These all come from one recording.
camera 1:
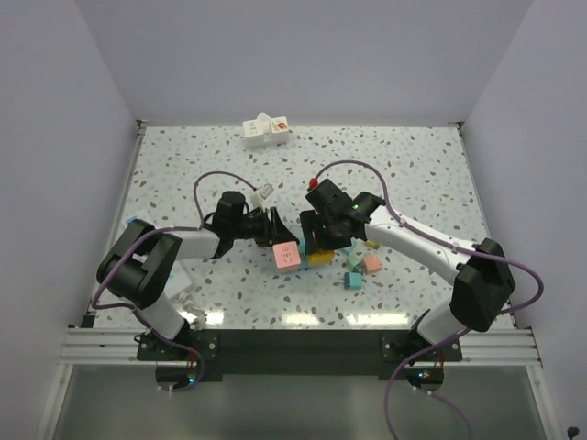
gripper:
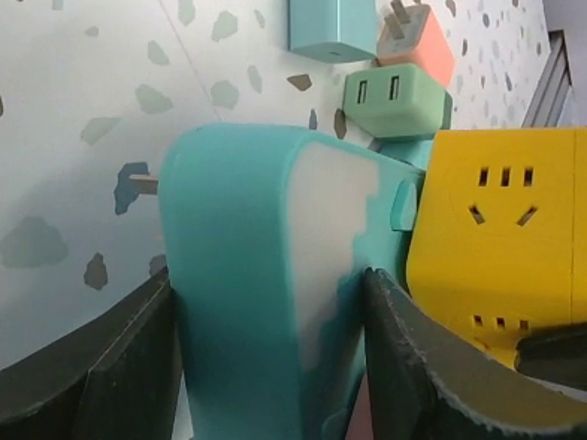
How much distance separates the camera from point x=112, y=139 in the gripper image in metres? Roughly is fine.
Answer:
In camera coordinates, point x=112, y=139 in the gripper image has a depth of 0.19 meters.
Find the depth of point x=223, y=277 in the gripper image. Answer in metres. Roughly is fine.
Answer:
The camera's distance to point x=223, y=277 in the gripper image comes out to 0.12 meters.
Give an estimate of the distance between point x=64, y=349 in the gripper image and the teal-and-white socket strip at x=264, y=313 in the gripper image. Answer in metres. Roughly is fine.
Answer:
Measured point to point, point x=64, y=349 in the gripper image and the teal-and-white socket strip at x=264, y=313 in the gripper image are 0.04 meters apart.
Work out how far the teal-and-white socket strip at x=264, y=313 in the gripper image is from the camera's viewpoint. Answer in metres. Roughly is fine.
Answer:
Looking through the camera, the teal-and-white socket strip at x=264, y=313 in the gripper image is about 0.12 meters away.
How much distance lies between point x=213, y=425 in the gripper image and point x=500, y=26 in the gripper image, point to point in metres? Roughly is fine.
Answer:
The vector from point x=213, y=425 in the gripper image to point x=500, y=26 in the gripper image has a length of 0.47 meters.
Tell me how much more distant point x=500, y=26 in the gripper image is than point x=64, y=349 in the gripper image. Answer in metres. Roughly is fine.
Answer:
Relative to the camera, point x=500, y=26 in the gripper image is deeper than point x=64, y=349 in the gripper image by 0.41 meters.
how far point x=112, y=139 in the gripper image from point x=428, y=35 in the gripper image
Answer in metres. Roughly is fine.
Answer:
distance from point x=112, y=139 in the gripper image to point x=428, y=35 in the gripper image is roughly 0.20 meters
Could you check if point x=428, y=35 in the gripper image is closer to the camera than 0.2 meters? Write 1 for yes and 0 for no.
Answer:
0
